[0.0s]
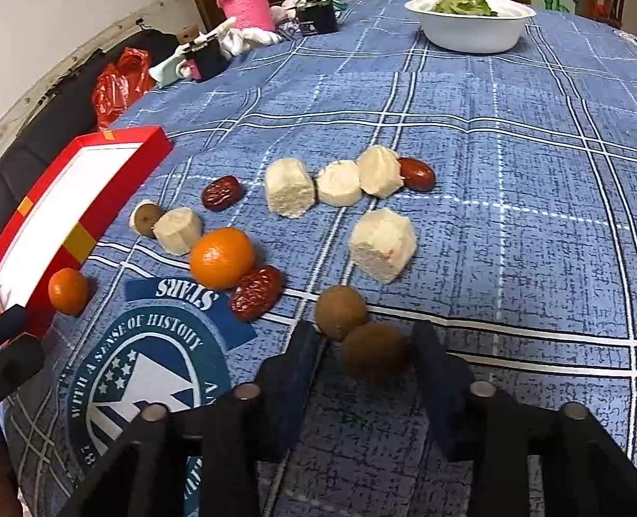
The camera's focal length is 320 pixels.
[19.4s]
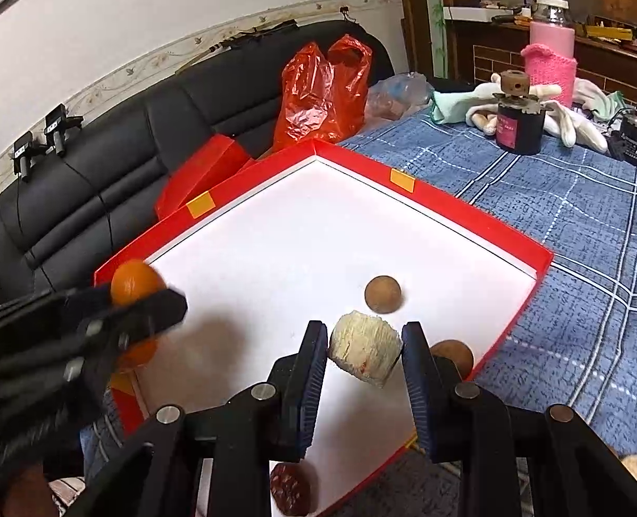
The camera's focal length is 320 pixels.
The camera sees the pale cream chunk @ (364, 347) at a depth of 10.8 centimeters.
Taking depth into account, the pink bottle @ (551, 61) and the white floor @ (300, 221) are 39.1 centimeters apart.
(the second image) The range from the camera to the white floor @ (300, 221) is 27.3 centimeters.
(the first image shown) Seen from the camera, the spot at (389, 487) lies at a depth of 9.3 centimeters.
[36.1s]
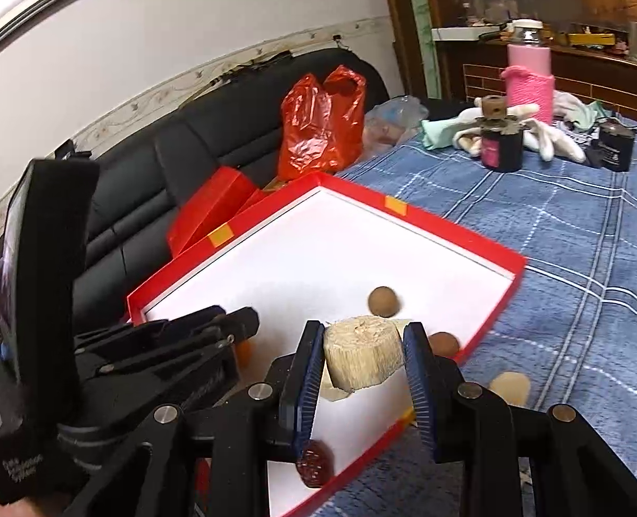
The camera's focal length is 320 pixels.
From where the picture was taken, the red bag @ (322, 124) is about 85.9 centimeters away.
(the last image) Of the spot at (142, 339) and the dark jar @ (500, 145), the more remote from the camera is the dark jar @ (500, 145).
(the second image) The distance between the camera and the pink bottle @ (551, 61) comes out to 28.1 centimeters.
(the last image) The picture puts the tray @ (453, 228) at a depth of 25.2 centimeters.
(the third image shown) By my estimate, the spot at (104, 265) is 92.1 centimeters from the camera.
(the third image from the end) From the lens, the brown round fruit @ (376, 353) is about 10.7 centimeters away.
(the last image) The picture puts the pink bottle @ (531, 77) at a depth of 33.1 centimeters.
